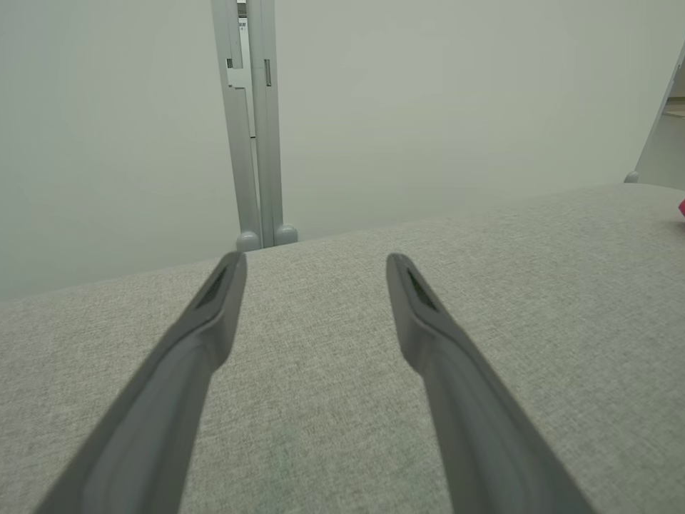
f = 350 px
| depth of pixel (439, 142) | 659 mm |
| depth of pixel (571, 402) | 164 mm |
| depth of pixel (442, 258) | 277 mm |
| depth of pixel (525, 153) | 768 mm |
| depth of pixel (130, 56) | 394 mm |
